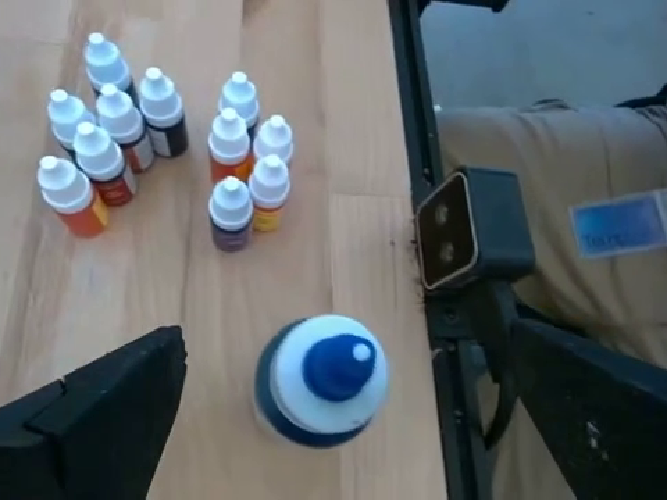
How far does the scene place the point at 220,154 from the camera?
0.19 meters

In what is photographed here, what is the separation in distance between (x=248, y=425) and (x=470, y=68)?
135.8 cm

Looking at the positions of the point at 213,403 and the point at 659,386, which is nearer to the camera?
the point at 659,386

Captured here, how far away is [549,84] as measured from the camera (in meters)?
1.37

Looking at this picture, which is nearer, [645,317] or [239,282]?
[239,282]

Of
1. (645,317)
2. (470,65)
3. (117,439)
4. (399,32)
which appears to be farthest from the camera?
(470,65)

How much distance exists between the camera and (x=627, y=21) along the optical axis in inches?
61.55

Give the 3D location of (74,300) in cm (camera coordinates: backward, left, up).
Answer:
(-18.6, 11.2, -2.2)

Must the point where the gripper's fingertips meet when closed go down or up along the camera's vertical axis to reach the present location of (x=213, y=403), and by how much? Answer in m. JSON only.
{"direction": "down", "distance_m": 0.043}

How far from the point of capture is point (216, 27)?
257mm

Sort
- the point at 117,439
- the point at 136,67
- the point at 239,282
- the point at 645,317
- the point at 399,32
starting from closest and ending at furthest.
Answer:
the point at 117,439
the point at 239,282
the point at 136,67
the point at 399,32
the point at 645,317

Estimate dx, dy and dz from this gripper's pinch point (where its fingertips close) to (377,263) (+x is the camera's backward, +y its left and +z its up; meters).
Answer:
(-0.112, -0.018, 0.014)

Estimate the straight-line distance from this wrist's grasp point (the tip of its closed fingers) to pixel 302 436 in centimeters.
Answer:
2.9

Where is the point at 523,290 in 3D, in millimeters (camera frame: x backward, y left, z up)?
(-531, -216, -47)

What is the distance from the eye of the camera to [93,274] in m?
0.19

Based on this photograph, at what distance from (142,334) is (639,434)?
0.567 feet

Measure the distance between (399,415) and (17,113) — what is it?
0.23 meters

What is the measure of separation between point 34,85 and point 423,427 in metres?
0.25

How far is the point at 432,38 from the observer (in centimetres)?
134.8

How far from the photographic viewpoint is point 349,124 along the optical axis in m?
0.25

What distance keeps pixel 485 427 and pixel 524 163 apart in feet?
1.24

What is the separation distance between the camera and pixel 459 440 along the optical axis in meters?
0.20

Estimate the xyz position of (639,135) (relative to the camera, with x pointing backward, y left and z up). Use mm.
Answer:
(-542, -352, 132)

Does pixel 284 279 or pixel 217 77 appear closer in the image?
pixel 284 279

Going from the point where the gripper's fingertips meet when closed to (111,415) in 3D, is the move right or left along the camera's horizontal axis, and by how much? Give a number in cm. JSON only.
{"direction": "left", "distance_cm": 3.9}

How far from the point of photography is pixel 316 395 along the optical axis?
0.10 metres

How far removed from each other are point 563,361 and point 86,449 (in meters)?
0.09
